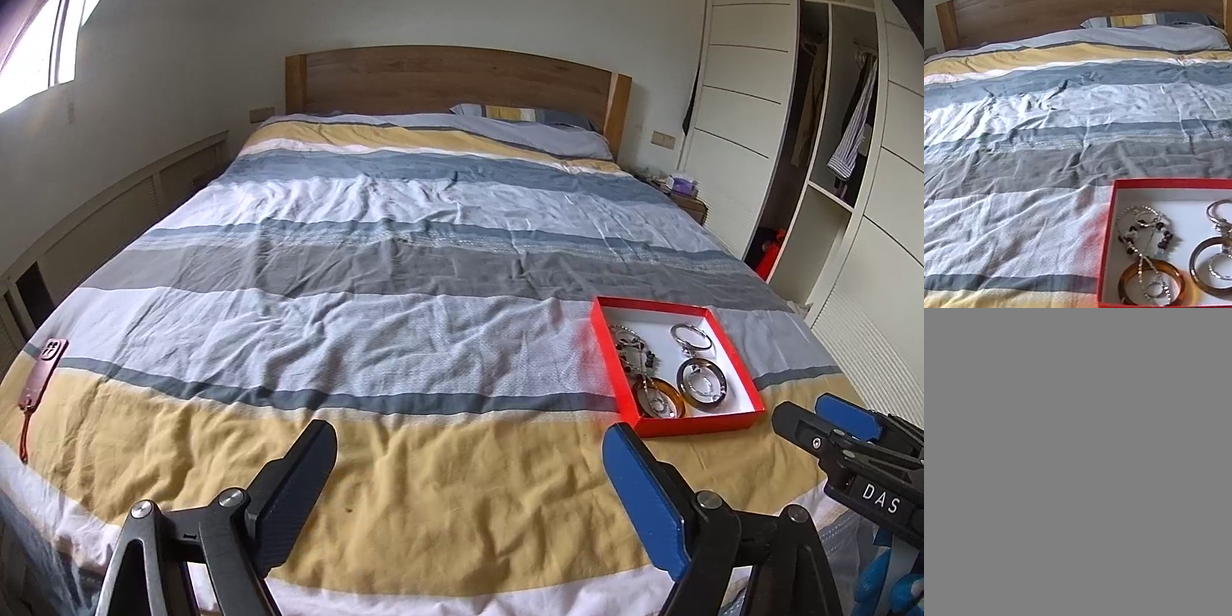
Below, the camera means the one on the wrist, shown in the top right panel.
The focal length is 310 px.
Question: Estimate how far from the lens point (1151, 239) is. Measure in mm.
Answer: 378 mm.

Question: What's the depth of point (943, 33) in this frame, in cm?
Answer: 186.2 cm.

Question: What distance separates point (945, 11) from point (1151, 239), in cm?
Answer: 202.7 cm.

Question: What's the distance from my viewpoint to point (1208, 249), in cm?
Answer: 34.8 cm.

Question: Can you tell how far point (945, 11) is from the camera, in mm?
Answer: 1787 mm.

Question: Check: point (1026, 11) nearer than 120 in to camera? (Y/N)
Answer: Y.

